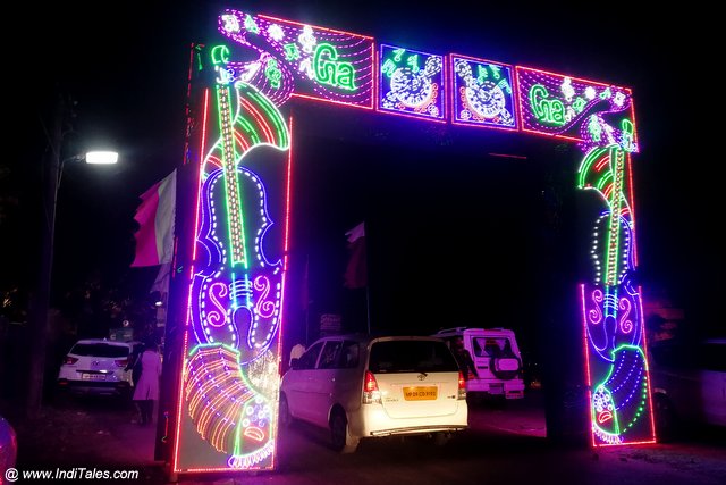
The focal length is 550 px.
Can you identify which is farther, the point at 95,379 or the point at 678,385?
the point at 95,379

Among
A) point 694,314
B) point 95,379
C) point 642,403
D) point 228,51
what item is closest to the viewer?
point 228,51

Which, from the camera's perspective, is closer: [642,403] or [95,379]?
[642,403]

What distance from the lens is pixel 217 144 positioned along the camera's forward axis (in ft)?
23.5

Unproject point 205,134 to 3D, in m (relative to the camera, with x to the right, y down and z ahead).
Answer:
(-2.03, -1.39, 7.11)

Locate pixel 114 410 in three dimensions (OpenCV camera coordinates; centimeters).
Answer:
(-589, 397, 1302)

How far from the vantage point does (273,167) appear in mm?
7418

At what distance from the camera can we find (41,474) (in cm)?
673

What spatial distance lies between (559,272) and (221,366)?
5.63 metres

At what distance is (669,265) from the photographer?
16516 mm

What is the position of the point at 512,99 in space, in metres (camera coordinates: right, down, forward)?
(2.52, -2.41, 9.29)

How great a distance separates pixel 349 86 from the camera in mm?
8391

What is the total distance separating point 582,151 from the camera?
9.20 metres

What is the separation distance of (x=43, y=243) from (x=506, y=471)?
9.68 m

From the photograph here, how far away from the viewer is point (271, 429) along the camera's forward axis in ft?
22.6

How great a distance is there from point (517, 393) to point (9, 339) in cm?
1464

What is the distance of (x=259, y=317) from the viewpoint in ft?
23.0

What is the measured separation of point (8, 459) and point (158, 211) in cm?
440

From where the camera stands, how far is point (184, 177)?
713 cm

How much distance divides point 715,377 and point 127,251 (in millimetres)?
20051

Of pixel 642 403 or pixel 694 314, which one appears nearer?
pixel 642 403

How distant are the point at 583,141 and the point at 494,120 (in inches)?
62.8

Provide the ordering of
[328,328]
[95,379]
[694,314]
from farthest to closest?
[328,328]
[694,314]
[95,379]
